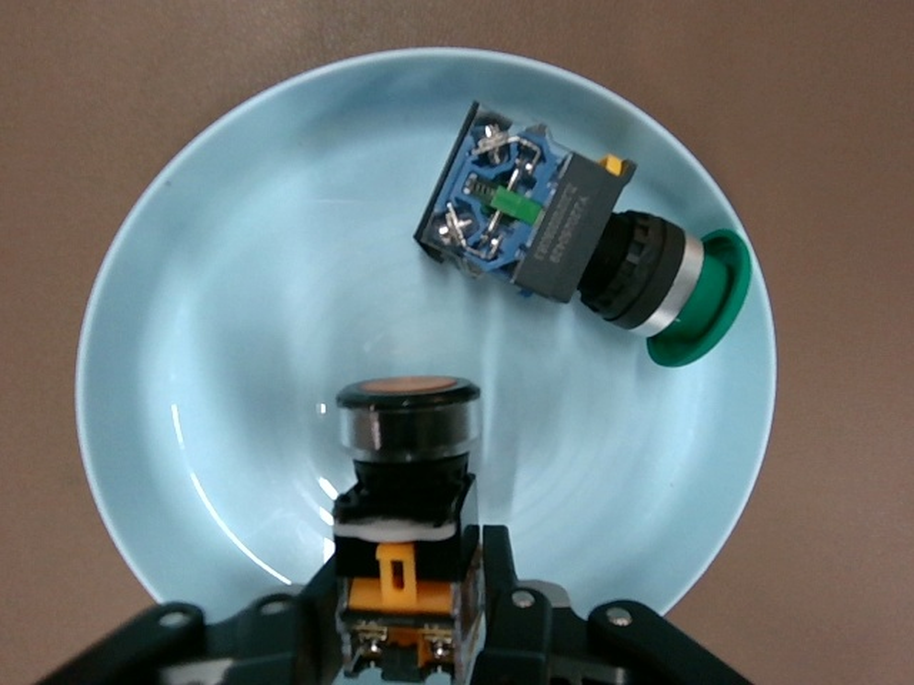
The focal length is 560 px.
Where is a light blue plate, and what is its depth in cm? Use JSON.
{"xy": [264, 281], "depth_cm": 15.1}
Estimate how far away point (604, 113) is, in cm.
13.5
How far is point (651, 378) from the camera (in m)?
0.170
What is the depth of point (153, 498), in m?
0.154
